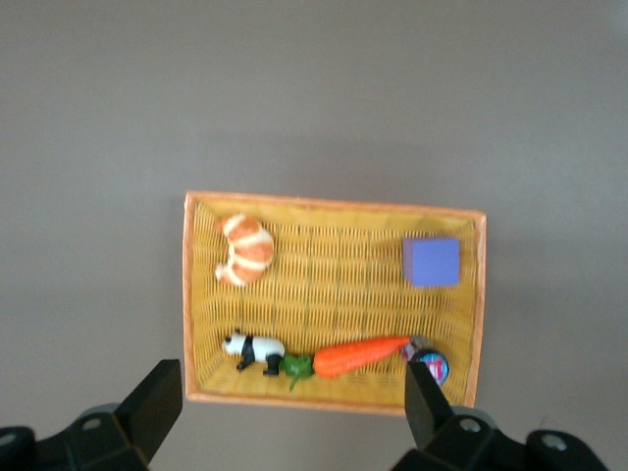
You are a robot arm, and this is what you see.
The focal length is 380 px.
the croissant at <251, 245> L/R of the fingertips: left
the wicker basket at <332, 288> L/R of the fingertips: right
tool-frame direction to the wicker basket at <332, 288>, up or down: down
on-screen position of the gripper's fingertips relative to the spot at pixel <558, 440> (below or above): above
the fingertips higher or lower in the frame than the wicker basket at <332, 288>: lower
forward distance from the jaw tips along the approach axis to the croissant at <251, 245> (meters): 0.35
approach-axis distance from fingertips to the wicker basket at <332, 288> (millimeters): 395
